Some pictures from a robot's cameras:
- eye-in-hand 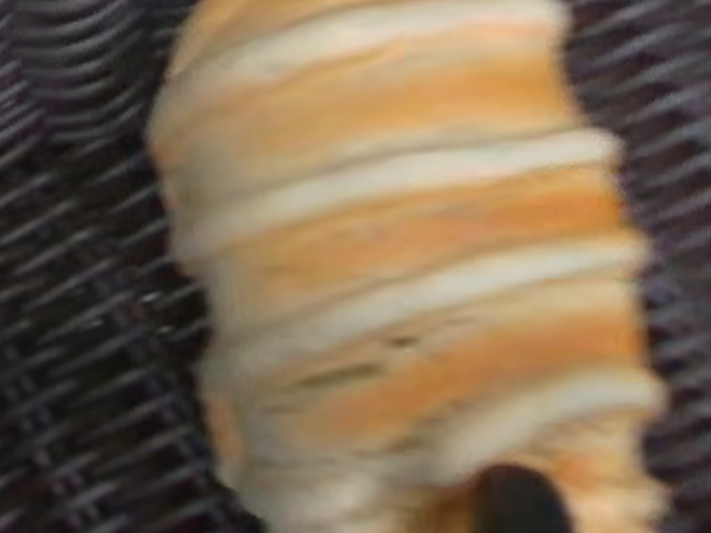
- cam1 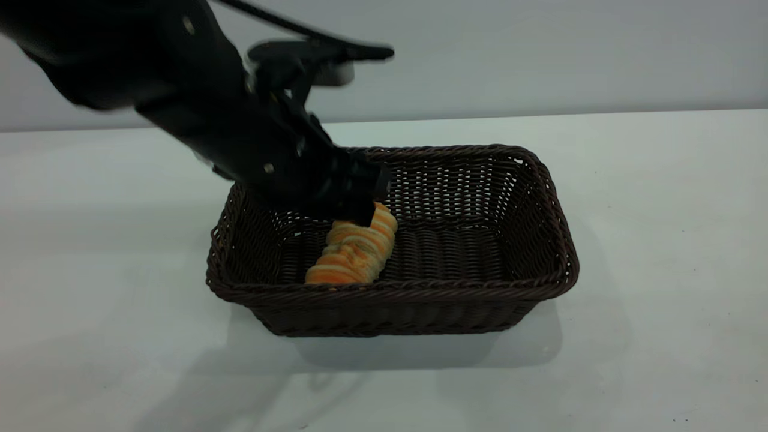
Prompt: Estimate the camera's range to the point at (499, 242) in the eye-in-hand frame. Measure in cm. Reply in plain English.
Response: Measured from the camera, the point at (499, 242) in the eye-in-hand frame is 16.8 cm away.

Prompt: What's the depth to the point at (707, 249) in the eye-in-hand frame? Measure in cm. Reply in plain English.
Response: The z-distance from the camera to the point at (707, 249) in the eye-in-hand frame is 25.2 cm.

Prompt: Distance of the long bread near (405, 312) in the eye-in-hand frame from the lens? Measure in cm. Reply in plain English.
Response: The long bread near (405, 312) in the eye-in-hand frame sits 16.3 cm from the camera.

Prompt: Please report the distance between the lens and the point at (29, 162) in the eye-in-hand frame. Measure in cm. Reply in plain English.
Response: The distance from the camera to the point at (29, 162) in the eye-in-hand frame is 22.9 cm.

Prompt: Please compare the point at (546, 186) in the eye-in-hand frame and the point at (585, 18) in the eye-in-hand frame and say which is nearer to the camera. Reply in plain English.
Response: Of the point at (546, 186) in the eye-in-hand frame and the point at (585, 18) in the eye-in-hand frame, the shallower in depth is the point at (546, 186) in the eye-in-hand frame.

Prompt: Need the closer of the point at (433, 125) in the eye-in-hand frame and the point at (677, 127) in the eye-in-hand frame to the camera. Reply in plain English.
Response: Checking the point at (433, 125) in the eye-in-hand frame against the point at (677, 127) in the eye-in-hand frame, the one with less depth is the point at (433, 125) in the eye-in-hand frame.

